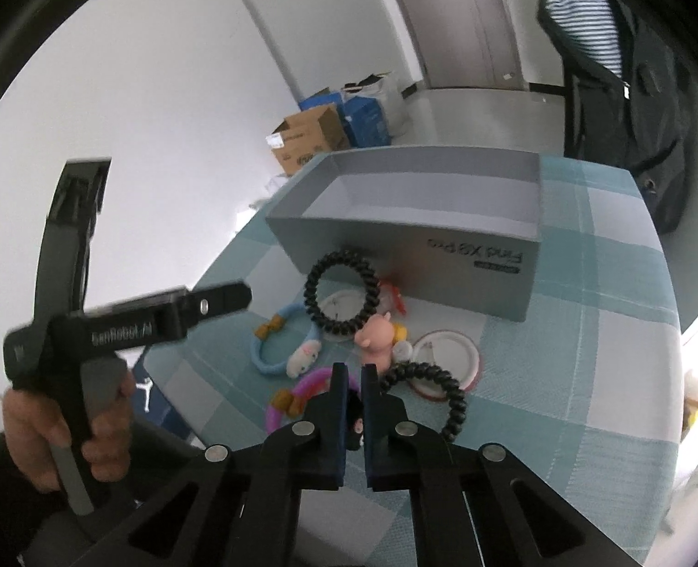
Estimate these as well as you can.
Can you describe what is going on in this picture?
A gripper reaches over a table with a checked cloth, where hair ties and small trinkets lie in front of an open grey box, while a hand holds another black gripper-like device at the left.
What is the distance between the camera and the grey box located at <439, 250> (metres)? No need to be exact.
It's 0.14 m away.
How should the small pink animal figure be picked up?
Pinch it gently by its sides
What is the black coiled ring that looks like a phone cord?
A spiral hair tie
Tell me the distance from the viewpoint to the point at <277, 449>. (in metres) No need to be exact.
About 0.07 m from the camera.
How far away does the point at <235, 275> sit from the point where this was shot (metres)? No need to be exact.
I'd estimate 0.28 m.
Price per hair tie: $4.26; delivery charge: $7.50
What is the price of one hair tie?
$4.26
